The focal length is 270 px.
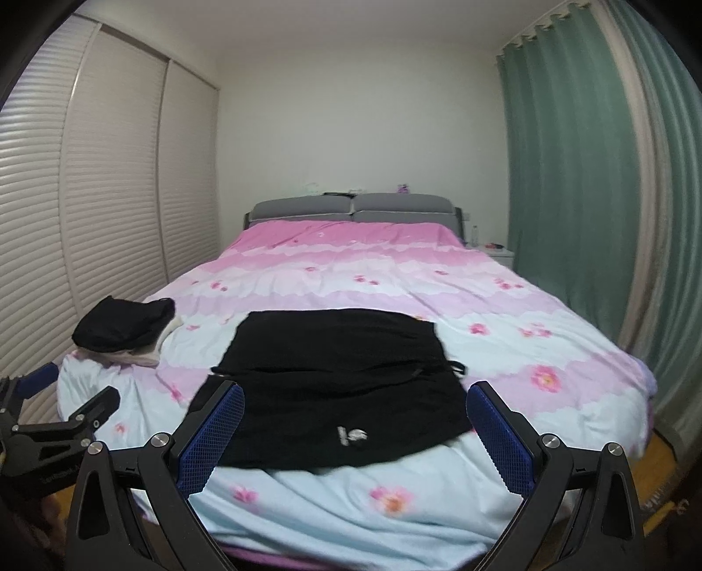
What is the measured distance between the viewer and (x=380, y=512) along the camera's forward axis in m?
0.251

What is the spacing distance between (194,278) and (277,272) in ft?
1.599

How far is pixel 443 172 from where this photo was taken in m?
2.264

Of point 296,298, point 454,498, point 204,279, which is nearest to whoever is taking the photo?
point 454,498

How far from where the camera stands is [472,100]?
1.925m

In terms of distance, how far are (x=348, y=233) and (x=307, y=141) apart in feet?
4.042

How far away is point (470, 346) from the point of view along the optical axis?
0.611m

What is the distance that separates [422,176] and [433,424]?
2.397 meters

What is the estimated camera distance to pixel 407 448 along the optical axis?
1.181ft

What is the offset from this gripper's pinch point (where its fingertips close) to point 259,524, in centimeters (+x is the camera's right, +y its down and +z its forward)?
(-11.4, 22.7, 9.3)

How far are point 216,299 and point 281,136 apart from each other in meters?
2.056

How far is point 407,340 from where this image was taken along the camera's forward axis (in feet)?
2.022

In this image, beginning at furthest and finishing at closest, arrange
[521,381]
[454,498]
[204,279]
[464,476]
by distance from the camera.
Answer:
[204,279], [521,381], [464,476], [454,498]

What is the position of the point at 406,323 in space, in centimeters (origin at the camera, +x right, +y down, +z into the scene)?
(13.0, 5.6, 66.9)

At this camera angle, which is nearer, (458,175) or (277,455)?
(277,455)

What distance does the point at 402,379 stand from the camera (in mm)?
518

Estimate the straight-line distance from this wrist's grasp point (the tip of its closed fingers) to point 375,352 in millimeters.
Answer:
464

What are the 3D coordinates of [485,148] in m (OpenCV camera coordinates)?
(1.275, -1.496, 2.103)

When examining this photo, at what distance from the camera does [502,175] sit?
7.150ft

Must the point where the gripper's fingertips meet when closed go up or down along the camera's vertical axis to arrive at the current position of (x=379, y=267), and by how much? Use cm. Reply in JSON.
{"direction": "up", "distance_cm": 17.7}

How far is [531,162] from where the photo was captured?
5.551ft

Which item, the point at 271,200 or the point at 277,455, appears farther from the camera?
the point at 271,200

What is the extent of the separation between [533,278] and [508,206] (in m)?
0.868

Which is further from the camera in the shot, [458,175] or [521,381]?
[458,175]

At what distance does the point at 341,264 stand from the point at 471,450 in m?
0.965

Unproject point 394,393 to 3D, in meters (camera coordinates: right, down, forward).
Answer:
(0.075, 0.173, 0.488)

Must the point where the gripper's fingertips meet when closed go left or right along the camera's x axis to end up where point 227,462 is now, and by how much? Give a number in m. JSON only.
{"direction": "left", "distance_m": 0.180}
